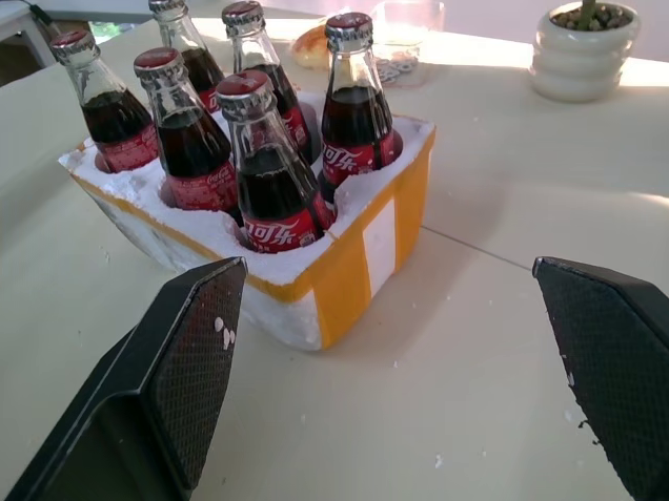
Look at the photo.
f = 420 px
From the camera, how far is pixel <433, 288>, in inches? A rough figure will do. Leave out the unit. 13
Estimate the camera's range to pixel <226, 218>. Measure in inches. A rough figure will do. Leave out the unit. 11
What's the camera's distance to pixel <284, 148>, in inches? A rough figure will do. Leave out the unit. 9
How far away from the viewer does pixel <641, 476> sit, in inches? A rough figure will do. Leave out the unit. 3
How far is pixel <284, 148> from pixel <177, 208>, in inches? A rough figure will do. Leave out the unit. 4
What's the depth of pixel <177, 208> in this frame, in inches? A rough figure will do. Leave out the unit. 11
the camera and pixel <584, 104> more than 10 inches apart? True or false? true
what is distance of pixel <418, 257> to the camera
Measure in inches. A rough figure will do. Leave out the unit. 14
